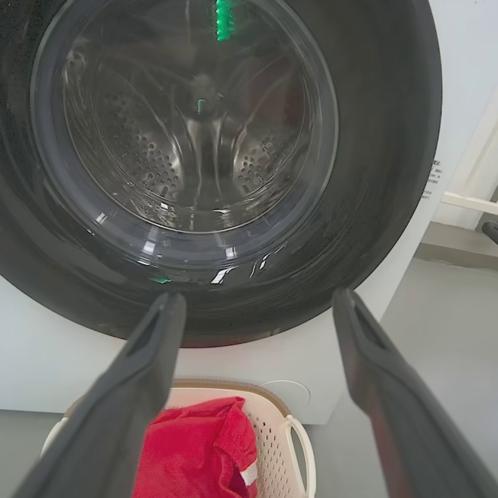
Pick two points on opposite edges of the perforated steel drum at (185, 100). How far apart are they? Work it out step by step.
Real size ≈ 28.2 cm
Edge pixels: (34, 103), (334, 99)
Size in pixels = √((334 - 34)² + (103 - 99)²) = 300 px
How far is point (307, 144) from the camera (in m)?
0.392
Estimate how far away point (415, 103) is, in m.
0.336
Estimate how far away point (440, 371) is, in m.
0.857
